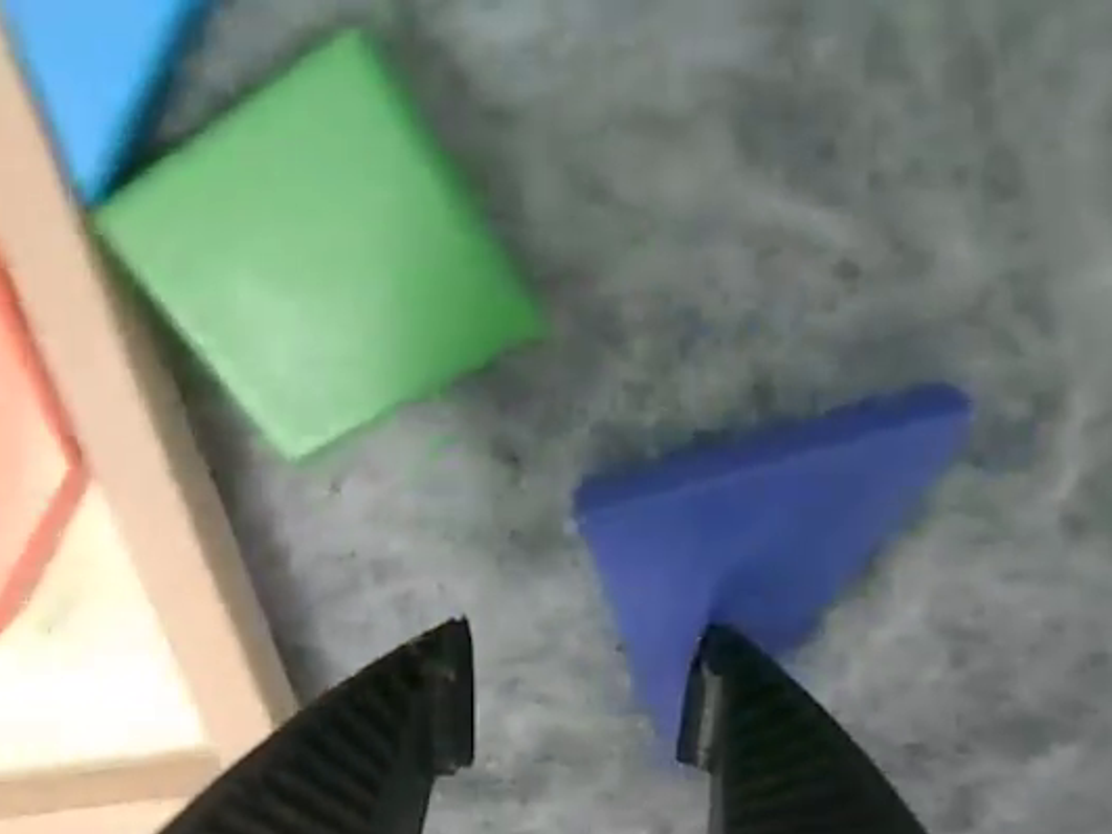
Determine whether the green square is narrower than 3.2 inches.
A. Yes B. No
A.

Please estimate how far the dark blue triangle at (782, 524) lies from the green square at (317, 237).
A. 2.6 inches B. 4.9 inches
A.

